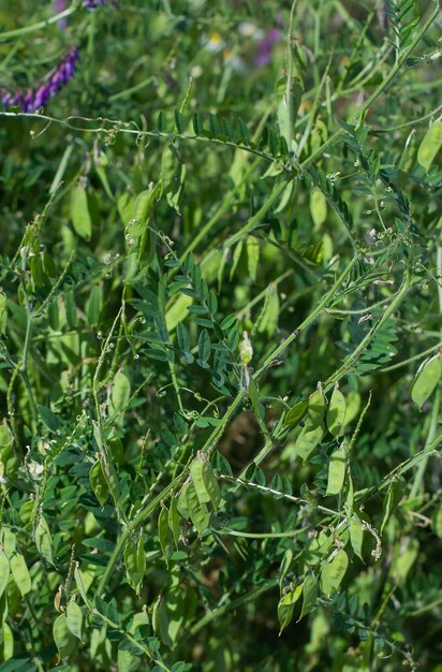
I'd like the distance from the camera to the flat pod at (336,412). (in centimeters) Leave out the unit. 70.8
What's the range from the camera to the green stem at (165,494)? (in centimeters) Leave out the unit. 68.5
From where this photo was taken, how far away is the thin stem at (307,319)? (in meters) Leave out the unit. 0.695
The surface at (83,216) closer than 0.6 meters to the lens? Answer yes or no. no
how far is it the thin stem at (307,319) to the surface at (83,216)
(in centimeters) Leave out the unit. 23.0
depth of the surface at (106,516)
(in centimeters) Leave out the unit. 75.6
